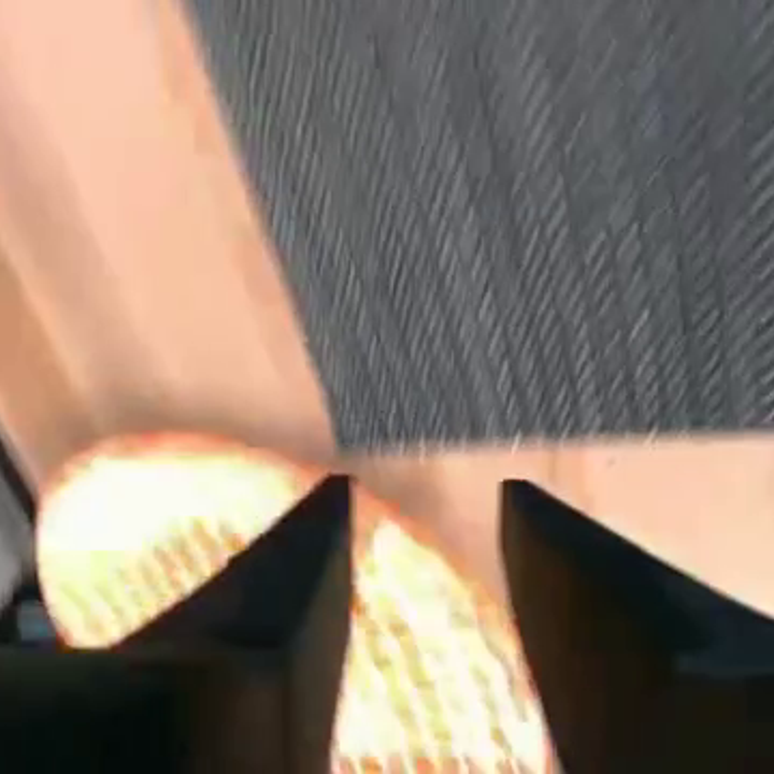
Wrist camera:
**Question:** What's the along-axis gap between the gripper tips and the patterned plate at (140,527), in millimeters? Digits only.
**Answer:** 139

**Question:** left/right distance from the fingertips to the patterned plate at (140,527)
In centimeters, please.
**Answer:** left: 9.8

